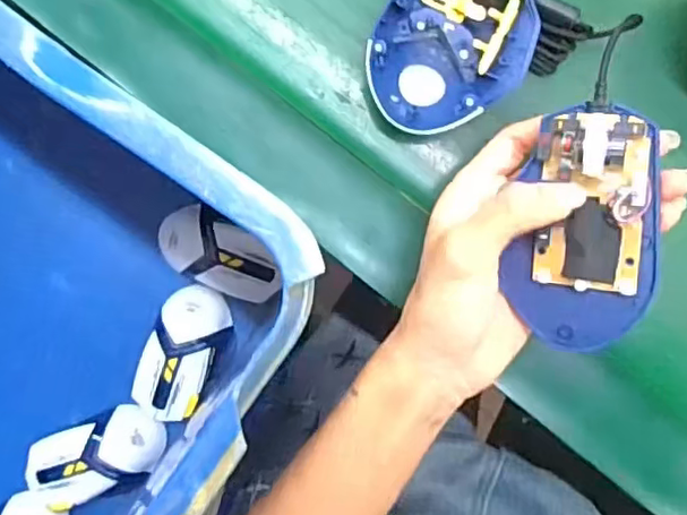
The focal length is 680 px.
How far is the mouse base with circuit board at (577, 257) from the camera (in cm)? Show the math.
Endpoints: (616, 107), (575, 353)
True span ≈ 11.4 cm
Span in pixels = √((616 - 575)² + (353 - 107)²) = 249 px
Distance = focal length × true span / span in pixels = 680 × 11.4 / 249 = 31.1 cm
